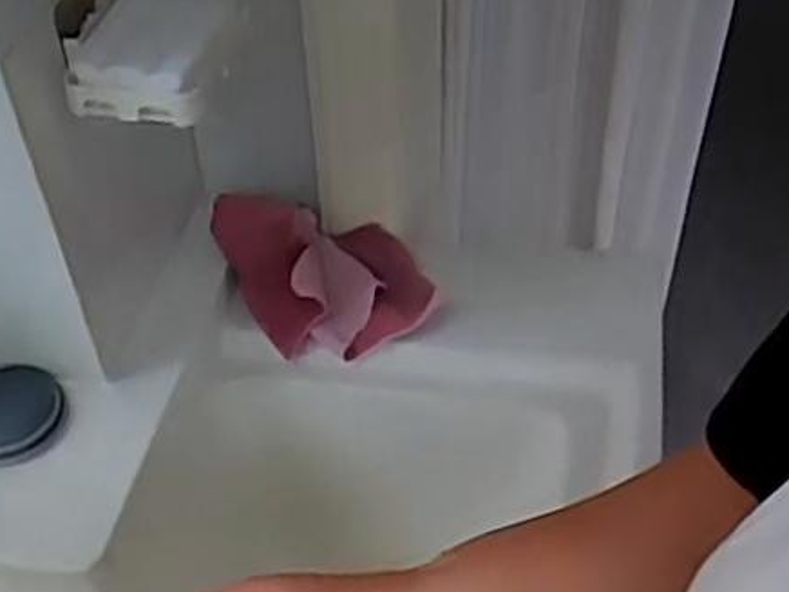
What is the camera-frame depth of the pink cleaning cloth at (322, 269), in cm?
80.9
